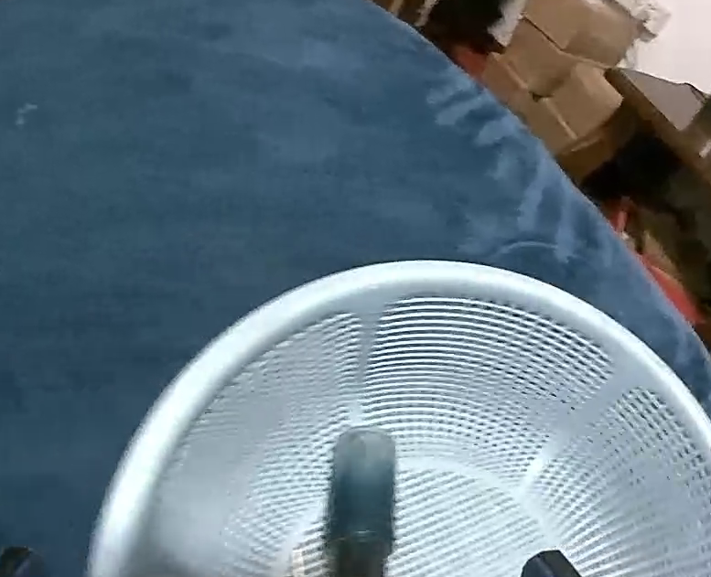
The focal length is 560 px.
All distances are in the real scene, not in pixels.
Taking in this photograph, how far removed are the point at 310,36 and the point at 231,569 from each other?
17.92 inches

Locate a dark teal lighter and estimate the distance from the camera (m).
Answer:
(362, 518), 0.196 m

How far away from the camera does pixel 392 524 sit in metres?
0.200

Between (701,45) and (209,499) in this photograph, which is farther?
(701,45)

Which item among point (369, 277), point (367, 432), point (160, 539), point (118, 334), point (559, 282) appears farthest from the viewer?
point (559, 282)

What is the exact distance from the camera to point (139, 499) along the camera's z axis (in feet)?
0.460

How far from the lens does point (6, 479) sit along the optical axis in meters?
0.194

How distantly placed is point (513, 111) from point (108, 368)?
141.9cm

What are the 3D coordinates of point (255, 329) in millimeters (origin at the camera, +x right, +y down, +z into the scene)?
(-33, 13, 183)

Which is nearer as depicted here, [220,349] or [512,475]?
[220,349]

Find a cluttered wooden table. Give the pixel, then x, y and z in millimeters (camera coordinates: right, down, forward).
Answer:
[678, 106], at (646, -391, 961)

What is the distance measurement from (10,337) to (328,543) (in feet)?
0.589

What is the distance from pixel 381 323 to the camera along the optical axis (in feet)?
0.723

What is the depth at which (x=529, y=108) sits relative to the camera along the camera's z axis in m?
1.408

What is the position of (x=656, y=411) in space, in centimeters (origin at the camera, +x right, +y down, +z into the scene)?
(13.6, 4.8, 22.3)

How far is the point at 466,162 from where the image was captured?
0.412 meters

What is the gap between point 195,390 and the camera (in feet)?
0.541

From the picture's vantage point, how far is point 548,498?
0.250m

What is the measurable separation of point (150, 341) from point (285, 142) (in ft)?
0.595

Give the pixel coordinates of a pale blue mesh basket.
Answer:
(385,275)
